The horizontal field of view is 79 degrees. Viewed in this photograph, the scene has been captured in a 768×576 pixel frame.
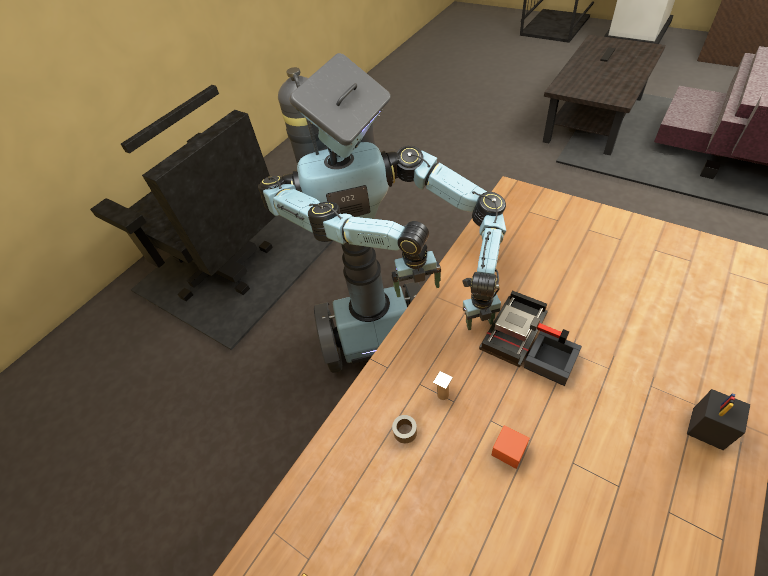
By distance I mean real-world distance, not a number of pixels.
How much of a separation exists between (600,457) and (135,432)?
212.8 cm

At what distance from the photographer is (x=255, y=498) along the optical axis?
205.3cm

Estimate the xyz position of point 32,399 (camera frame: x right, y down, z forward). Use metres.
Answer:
(-1.897, 0.602, 2.501)

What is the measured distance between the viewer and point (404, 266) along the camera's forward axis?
129.3 centimetres

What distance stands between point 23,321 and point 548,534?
290.8 centimetres

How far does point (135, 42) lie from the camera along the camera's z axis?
2603 millimetres

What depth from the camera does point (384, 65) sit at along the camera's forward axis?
455.5 cm

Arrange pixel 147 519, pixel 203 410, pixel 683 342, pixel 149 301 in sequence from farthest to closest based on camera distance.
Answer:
pixel 149 301 > pixel 203 410 > pixel 147 519 > pixel 683 342

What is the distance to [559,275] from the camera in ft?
5.506

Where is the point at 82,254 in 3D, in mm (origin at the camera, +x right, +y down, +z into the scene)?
(-1814, -202, 2788)

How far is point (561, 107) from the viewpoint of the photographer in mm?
3500

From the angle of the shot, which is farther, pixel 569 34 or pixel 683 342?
pixel 569 34

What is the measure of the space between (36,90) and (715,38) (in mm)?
4845

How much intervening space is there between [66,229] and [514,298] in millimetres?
2533

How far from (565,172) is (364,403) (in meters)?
2.535

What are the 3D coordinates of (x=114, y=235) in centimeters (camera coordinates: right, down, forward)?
(-169.6, -33.0, 291.6)

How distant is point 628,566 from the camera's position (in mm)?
1101

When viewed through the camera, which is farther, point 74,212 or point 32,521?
point 74,212

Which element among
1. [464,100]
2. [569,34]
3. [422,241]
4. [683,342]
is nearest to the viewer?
[422,241]

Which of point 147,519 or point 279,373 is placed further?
point 279,373

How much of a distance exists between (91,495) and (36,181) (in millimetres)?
1620

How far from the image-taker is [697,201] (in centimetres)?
293.9

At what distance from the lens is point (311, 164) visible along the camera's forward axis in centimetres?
155.7
